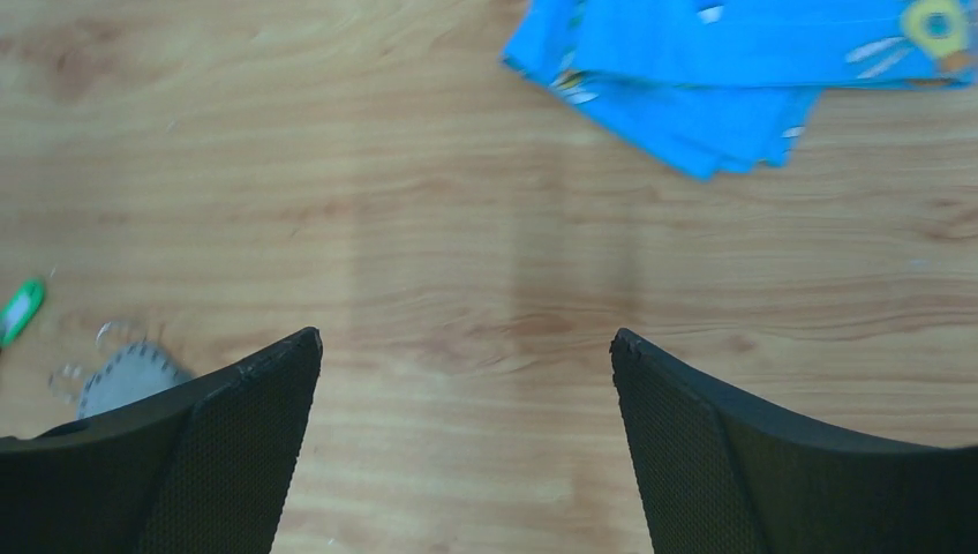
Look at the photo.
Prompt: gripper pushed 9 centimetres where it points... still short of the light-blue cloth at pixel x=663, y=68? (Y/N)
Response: Y.

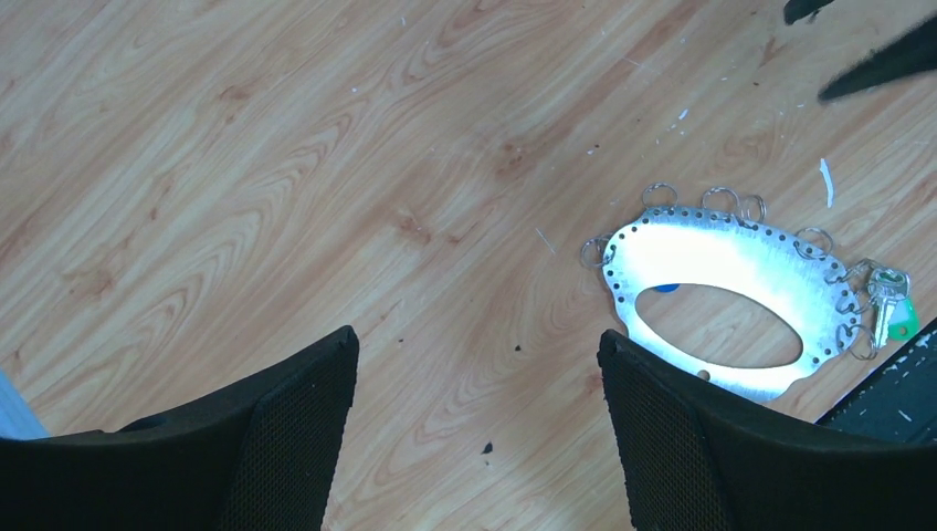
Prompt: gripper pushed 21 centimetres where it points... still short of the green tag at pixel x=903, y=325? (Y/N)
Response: N.

